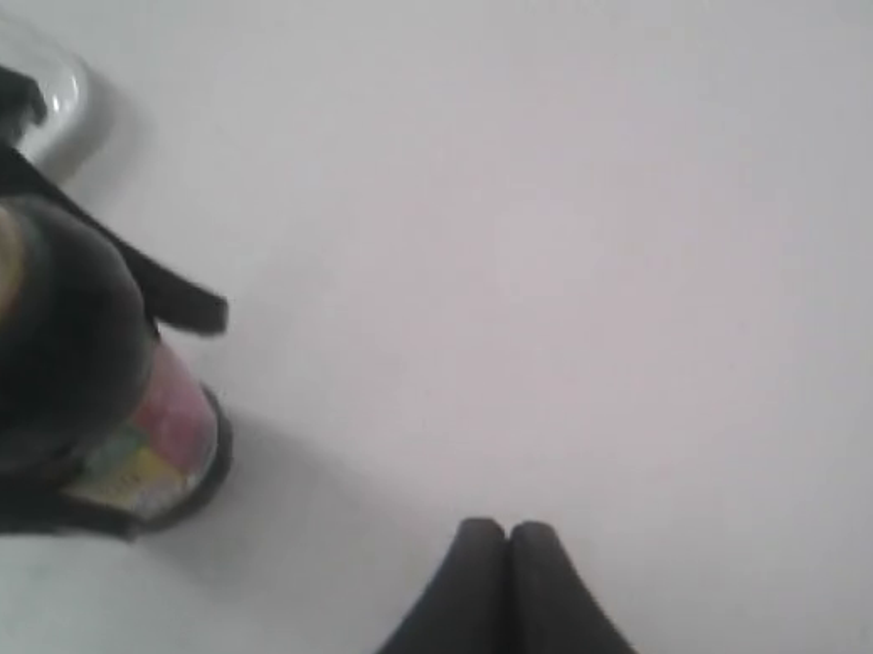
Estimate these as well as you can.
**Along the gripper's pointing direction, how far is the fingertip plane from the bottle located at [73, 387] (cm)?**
Approximately 6.2 cm.

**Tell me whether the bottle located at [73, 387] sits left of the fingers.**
Yes.

